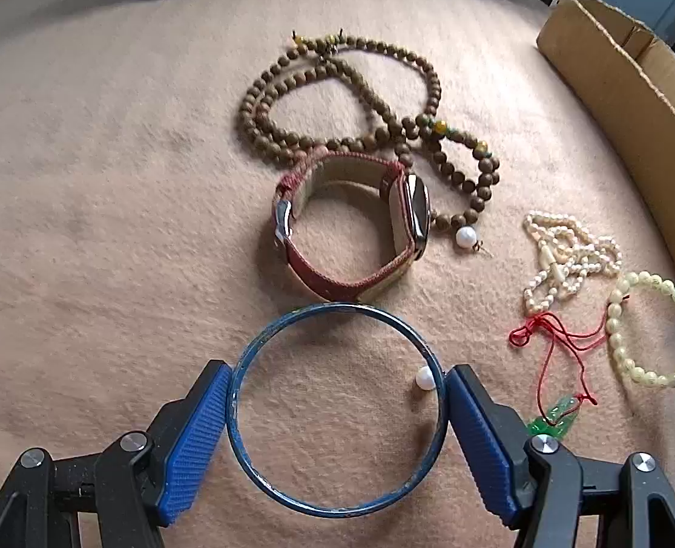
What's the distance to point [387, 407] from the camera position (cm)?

12.5 centimeters.

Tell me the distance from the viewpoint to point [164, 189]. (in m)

0.145 meters.

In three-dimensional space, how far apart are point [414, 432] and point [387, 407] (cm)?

1.4 centimeters.

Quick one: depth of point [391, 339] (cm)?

13.4 centimeters.

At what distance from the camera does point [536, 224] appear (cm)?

15.8 centimeters.

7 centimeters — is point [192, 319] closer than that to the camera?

No.

